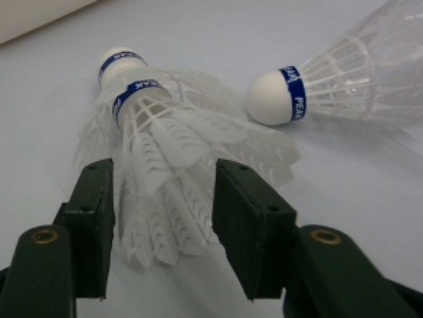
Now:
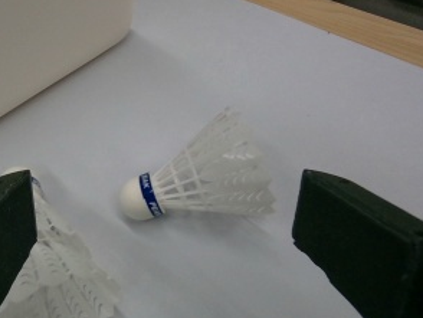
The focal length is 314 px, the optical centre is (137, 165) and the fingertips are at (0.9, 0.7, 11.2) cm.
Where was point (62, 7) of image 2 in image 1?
out of view
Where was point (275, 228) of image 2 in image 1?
out of view
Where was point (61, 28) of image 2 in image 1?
out of view
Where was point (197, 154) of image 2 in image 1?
[373, 38]
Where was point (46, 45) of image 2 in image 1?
out of view
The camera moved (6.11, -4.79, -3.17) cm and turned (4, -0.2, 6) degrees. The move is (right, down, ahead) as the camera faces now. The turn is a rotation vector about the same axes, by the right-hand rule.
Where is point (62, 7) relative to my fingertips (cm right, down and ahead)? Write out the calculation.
Same point in image 1: out of view, so can't triangulate
Depth ≈ 21.8 cm
Right of the camera = (x - centre x) · depth / focal length = (62 - 137) · 21.8 / 314 = -5.2 cm
Down from the camera = (y - centre y) · depth / focal length = (7 - 165) · 21.8 / 314 = -11.0 cm
From the fingertips = (right, down, depth) - fingertips = (-5.2, -11.0, 21.8) - (0.9, 0.7, 11.2) = (-6.1, -11.7, 10.6) cm
Between the fingers? no
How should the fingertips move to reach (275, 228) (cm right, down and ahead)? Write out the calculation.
Same point in image 1: out of view, so can't triangulate
Depth ≈ 18.2 cm
Right of the camera = (x - centre x) · depth / focal length = (275 - 137) · 18.2 / 314 = 8.0 cm
Down from the camera = (y - centre y) · depth / focal length = (228 - 165) · 18.2 / 314 = 3.7 cm
From the fingertips = (right, down, depth) - fingertips = (8.0, 3.7, 18.2) - (0.9, 0.7, 11.2) = (7.1, 3.0, 7.0) cm
Between the fingers? no
